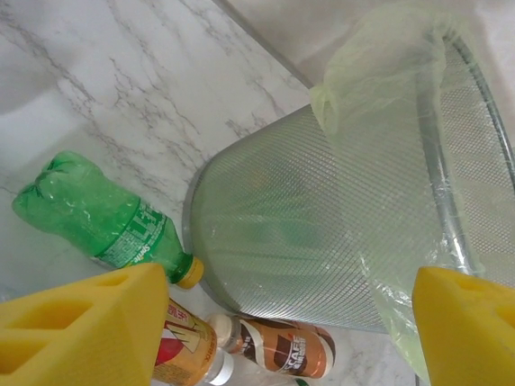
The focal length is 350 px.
1. How long is the green bottle in reality?
0.145 metres
2. Do you know how wide the green bottle is?
0.057 metres
